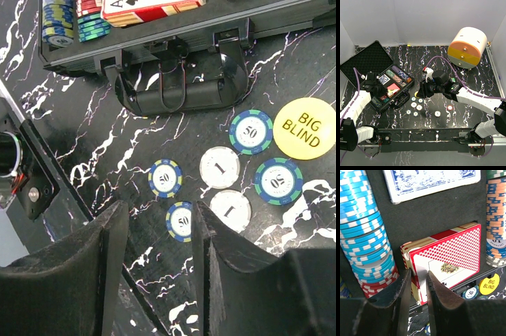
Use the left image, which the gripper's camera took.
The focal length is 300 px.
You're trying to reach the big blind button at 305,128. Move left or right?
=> right
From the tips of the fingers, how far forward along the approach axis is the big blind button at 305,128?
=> around 10.0 centimetres
